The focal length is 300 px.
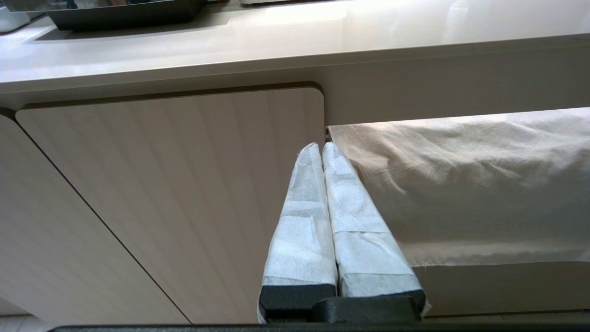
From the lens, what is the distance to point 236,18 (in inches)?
18.32

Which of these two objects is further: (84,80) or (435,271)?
(435,271)

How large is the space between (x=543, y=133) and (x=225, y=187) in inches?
27.51

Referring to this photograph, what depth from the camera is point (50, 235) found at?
0.575 meters

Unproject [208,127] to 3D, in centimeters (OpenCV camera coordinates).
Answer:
(-11.7, -5.7, 39.9)

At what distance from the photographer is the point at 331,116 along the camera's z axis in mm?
412

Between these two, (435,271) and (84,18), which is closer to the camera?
(84,18)

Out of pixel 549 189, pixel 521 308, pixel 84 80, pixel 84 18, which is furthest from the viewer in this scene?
pixel 521 308

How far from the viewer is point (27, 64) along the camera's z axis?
15.43 inches

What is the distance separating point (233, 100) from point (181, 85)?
6.5 centimetres

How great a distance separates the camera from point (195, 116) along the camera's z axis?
1.269 ft

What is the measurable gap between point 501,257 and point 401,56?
0.578 meters

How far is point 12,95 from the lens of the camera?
0.382 m

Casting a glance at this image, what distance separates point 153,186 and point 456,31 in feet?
1.560

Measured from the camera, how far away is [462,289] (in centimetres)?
79.1

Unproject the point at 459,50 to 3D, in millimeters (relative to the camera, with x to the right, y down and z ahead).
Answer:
(187, -137, 342)

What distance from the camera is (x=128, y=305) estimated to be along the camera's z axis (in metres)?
0.799

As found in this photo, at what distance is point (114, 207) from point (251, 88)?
0.339 m

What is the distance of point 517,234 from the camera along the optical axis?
68.5 centimetres

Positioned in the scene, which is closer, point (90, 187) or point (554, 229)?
point (90, 187)

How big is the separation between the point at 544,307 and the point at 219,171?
1.058 metres

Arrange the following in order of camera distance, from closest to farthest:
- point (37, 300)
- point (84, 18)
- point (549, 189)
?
point (84, 18)
point (549, 189)
point (37, 300)

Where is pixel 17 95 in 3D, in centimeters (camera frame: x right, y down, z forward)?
(-35.8, -9.6, 38.2)
